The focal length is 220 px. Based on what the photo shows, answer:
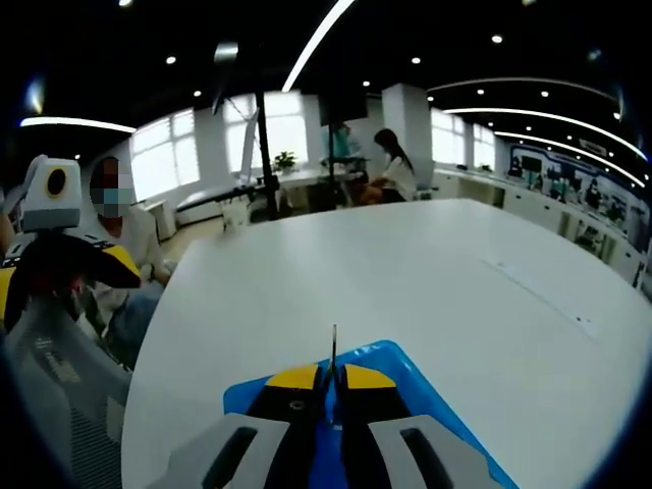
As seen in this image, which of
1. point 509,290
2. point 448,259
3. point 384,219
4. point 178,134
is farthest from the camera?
point 178,134

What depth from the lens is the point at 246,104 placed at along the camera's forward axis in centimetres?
314.2

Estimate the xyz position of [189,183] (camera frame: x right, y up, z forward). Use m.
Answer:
(-2.711, 1.506, 3.366)

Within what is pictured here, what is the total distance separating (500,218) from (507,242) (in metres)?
0.279

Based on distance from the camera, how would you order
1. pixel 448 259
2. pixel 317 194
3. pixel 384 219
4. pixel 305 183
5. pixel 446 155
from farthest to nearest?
pixel 446 155 → pixel 317 194 → pixel 305 183 → pixel 384 219 → pixel 448 259

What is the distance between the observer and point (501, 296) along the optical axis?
9.37 inches

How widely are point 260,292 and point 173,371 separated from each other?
0.167 metres

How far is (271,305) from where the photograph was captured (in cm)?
27.1

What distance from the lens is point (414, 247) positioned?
1.331 feet

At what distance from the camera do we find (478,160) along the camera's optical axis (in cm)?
459.0

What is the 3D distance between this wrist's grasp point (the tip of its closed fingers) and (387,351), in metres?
0.039

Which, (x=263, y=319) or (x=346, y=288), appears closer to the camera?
(x=263, y=319)

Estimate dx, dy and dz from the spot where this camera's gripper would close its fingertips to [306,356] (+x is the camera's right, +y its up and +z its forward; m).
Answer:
(-0.026, -0.032, 0.071)

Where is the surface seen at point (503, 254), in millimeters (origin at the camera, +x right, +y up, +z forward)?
(377, 15, 351)

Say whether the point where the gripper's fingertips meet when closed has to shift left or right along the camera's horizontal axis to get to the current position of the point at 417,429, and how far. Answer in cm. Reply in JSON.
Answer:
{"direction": "right", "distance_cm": 2.3}

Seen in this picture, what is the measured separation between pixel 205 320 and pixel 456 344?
0.999ft

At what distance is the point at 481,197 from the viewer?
2.543 m

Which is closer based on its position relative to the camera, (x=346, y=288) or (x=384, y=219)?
(x=346, y=288)

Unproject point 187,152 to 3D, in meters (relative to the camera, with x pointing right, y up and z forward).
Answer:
(-2.721, 2.100, 3.101)

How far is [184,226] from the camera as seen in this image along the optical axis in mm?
3671

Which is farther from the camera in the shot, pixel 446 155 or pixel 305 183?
pixel 446 155

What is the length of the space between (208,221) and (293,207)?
2.313 m

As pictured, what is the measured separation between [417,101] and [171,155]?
188.40 inches

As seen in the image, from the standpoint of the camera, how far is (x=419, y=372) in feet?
0.374

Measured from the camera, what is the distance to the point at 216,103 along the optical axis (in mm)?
616

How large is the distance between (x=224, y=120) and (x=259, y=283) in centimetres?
436.0

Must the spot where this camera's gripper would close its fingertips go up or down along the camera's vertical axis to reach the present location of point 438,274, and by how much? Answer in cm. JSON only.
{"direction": "up", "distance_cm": 4.0}
